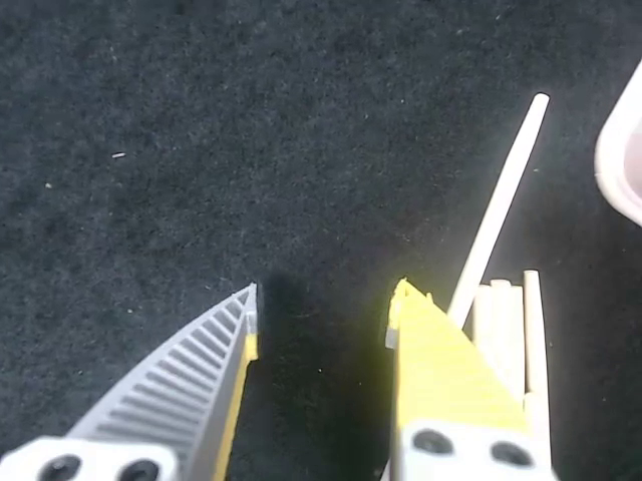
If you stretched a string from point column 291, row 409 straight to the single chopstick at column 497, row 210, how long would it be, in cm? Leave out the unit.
8.5
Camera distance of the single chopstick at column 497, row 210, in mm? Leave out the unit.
135
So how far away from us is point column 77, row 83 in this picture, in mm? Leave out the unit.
125
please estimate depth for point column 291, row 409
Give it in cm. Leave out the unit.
13.6
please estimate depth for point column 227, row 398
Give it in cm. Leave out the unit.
9.4
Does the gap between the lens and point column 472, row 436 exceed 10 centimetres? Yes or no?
no
